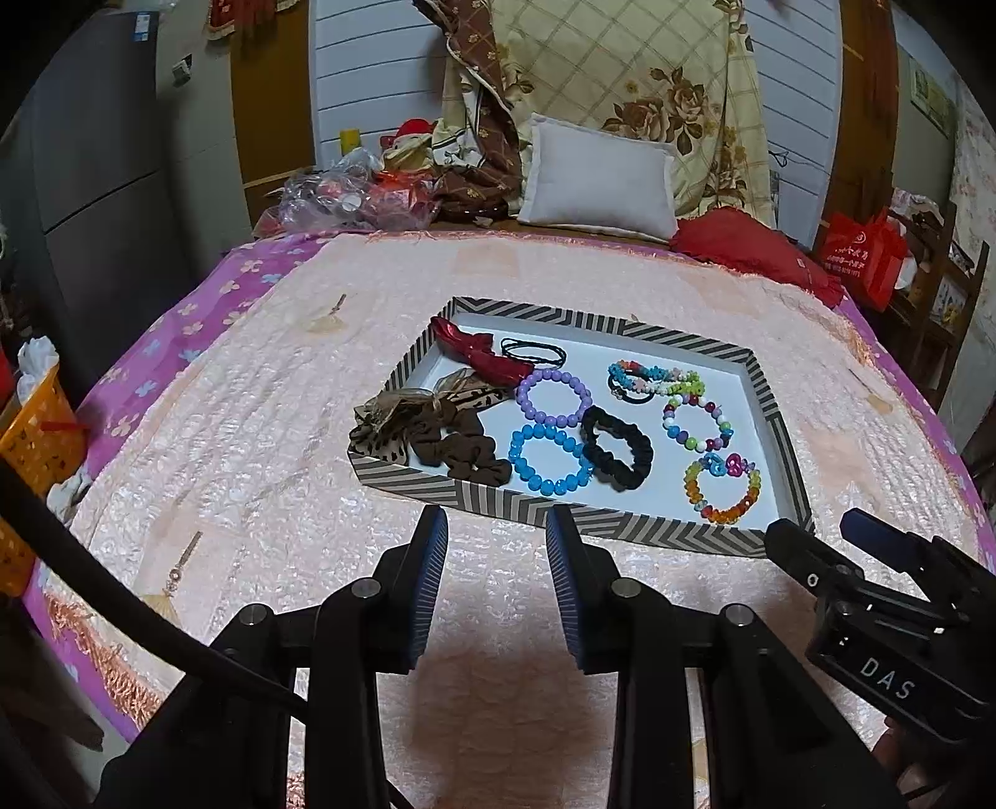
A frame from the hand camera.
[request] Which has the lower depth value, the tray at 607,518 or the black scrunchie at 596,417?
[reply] the tray
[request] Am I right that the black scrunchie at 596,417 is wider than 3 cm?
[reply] yes
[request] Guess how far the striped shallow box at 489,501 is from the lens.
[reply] about 23.2 cm
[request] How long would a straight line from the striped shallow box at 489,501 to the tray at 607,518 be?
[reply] about 7.2 cm
